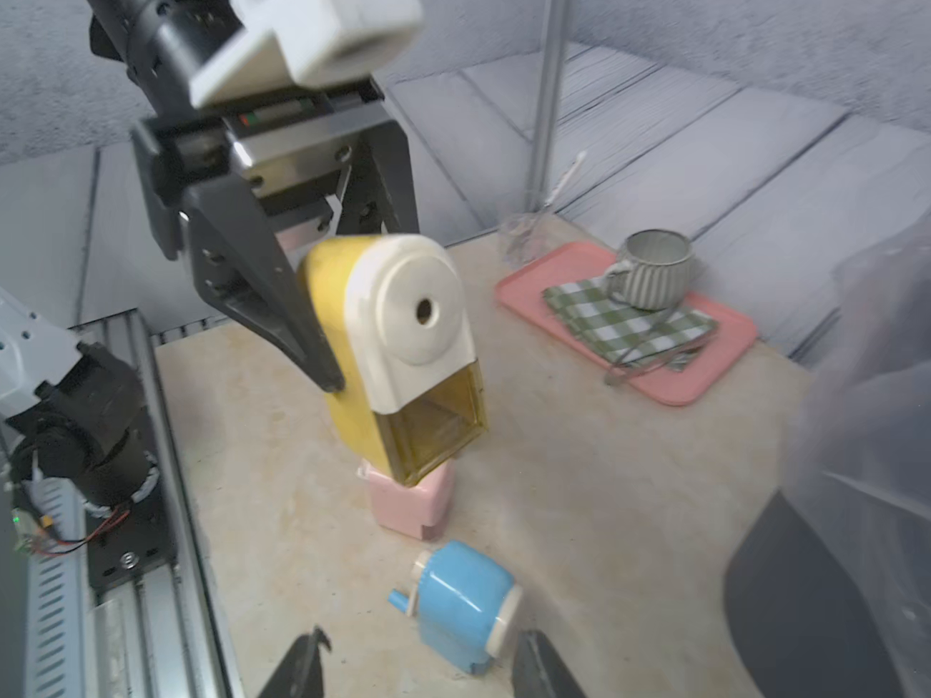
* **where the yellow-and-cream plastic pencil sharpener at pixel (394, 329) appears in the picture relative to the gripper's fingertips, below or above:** above
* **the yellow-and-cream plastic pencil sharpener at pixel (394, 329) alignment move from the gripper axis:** 0.4 in to the left; 1.2 in up
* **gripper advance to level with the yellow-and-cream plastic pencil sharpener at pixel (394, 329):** 3.1 in
